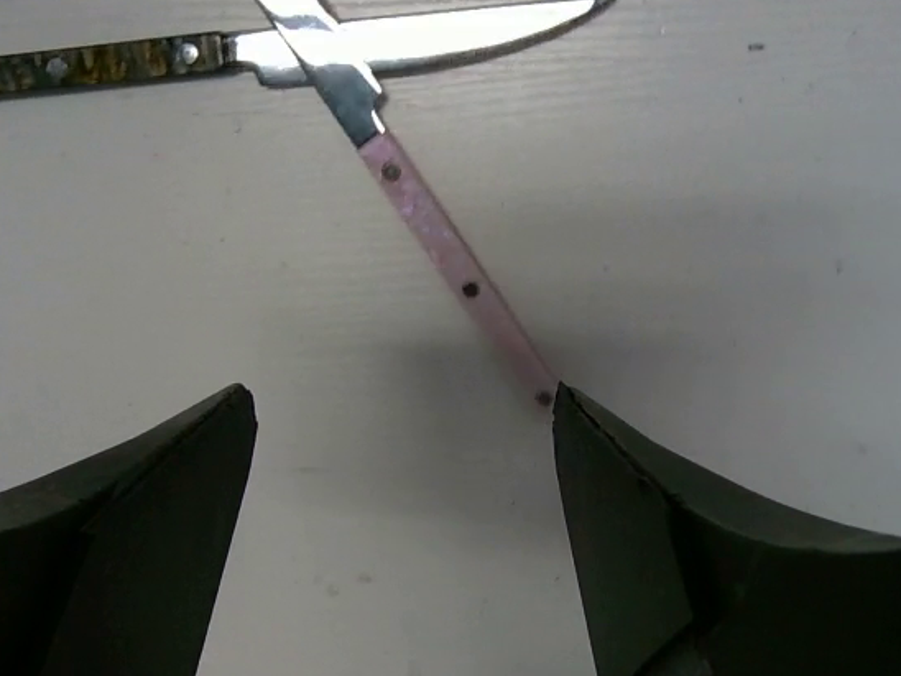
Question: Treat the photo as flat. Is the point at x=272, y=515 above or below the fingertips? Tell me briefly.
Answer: In the photo, the point at x=272, y=515 is below the fingertips.

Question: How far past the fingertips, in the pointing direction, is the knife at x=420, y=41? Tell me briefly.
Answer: Approximately 11.5 centimeters.

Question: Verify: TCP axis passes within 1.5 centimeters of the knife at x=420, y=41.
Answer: Nope.

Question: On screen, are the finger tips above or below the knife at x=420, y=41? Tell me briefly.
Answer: The finger tips appear below the knife at x=420, y=41 in the image.

